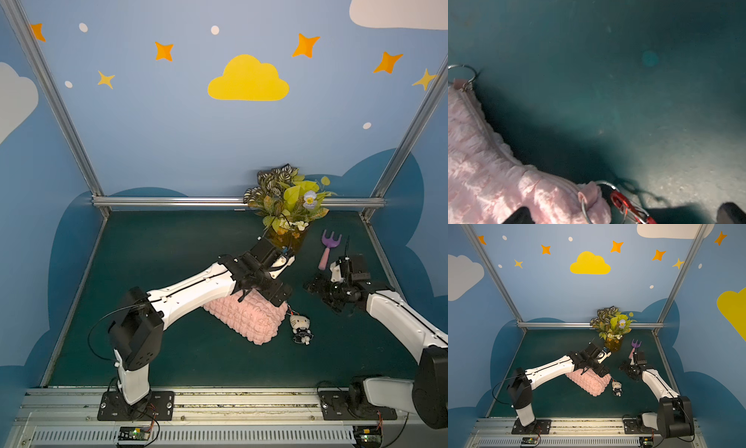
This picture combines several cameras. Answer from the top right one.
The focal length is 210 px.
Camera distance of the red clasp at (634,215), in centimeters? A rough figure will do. 17 centimeters.
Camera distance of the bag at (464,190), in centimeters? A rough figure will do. 21 centimeters.
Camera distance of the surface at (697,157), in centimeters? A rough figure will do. 15 centimeters.
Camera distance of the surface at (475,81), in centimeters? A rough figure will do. 32 centimeters.
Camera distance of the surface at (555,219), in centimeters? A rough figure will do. 17 centimeters.
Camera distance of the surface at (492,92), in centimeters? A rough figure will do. 30 centimeters.
